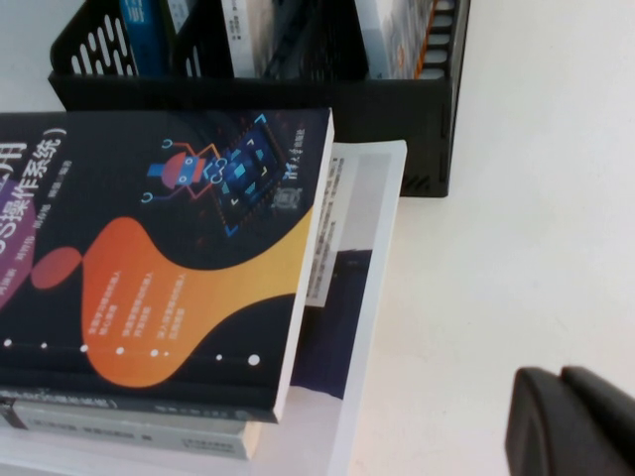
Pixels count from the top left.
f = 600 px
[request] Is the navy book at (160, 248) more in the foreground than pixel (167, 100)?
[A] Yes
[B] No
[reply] [A] Yes
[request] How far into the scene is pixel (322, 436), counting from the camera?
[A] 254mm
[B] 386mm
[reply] [A] 254mm
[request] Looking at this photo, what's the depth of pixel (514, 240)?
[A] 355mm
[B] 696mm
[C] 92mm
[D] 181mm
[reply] [A] 355mm
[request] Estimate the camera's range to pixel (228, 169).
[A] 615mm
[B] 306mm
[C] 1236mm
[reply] [B] 306mm
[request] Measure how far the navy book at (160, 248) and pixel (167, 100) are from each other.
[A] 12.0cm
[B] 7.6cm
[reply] [A] 12.0cm
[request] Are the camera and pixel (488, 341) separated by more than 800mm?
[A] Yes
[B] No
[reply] [B] No
